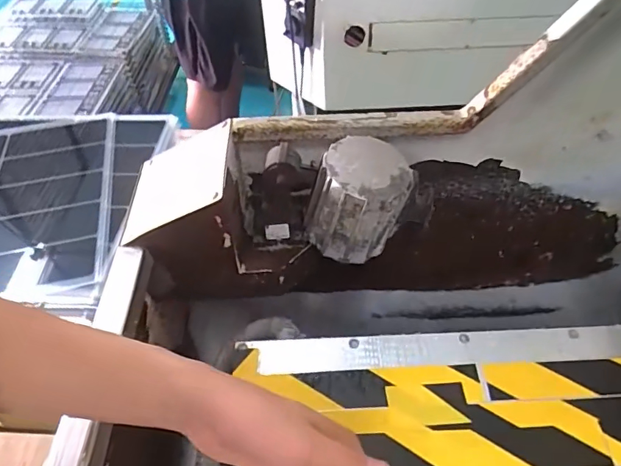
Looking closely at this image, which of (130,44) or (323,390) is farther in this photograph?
(130,44)

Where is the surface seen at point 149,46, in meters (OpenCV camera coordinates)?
(-0.770, -0.896, 2.252)

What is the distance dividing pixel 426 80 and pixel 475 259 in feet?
1.94

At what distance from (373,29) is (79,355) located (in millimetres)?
955

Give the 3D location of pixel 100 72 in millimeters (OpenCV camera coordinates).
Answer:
(-801, -612, 1796)

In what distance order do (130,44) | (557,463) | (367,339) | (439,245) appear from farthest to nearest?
1. (130,44)
2. (439,245)
3. (367,339)
4. (557,463)

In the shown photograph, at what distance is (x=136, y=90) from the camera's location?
6.370 ft

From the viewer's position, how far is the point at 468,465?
1.313 ft

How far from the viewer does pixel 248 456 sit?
0.32 meters

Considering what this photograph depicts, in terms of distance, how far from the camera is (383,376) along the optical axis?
0.46 metres

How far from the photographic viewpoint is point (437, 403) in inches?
17.29

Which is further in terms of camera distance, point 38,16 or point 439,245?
point 38,16

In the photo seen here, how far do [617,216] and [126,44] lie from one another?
1.97m

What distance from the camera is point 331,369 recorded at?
47.2 centimetres

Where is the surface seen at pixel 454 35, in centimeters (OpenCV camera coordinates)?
(32.2, -44.0, 102.2)

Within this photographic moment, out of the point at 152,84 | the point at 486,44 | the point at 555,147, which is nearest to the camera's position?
the point at 555,147

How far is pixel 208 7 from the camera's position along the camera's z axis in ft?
4.52

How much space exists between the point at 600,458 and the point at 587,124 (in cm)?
36.7

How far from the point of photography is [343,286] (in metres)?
0.78

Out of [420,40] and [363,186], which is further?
[420,40]

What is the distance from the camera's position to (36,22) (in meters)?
2.07

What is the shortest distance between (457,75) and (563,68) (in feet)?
2.25

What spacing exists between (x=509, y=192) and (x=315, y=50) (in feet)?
2.23
